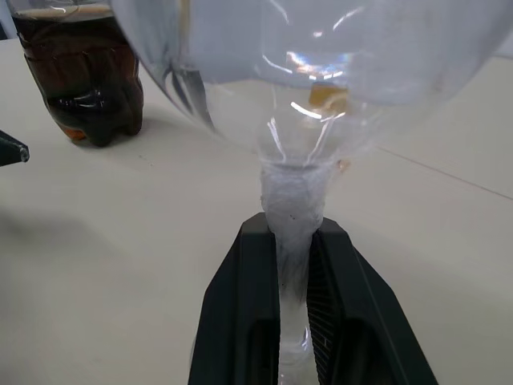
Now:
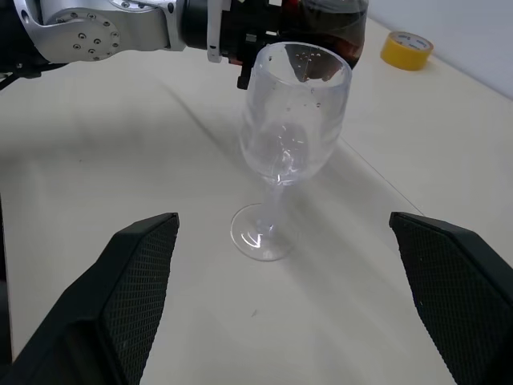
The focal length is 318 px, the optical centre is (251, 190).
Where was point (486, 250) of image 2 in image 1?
on the gripper
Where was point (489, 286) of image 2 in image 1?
on the gripper
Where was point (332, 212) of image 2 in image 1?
[388, 249]
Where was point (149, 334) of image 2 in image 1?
on the gripper
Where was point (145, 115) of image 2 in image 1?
out of view
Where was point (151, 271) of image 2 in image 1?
on the gripper
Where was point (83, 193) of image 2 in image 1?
out of view
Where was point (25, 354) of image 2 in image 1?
on the gripper
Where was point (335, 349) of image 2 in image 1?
out of view
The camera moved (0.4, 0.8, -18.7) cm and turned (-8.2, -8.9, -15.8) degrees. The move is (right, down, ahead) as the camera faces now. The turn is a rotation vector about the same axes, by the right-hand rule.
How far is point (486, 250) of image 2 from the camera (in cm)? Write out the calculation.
Match in image 1: it moves with the camera, so can't triangulate
Estimated depth ≈ 7.0 cm
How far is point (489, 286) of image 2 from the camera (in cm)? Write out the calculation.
Match in image 1: it moves with the camera, so can't triangulate
Estimated depth ≈ 6.2 cm
